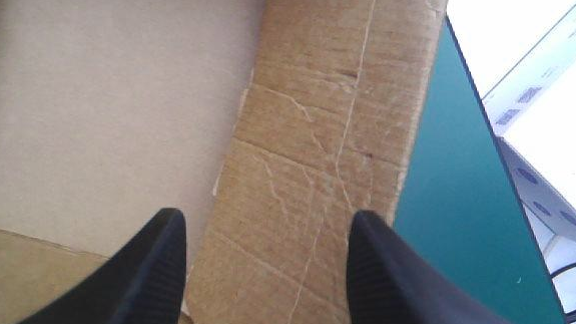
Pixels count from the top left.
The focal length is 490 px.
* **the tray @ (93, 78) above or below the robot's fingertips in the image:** above
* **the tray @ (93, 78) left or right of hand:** left
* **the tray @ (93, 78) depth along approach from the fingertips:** 17.7 cm
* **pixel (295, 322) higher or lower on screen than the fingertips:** lower
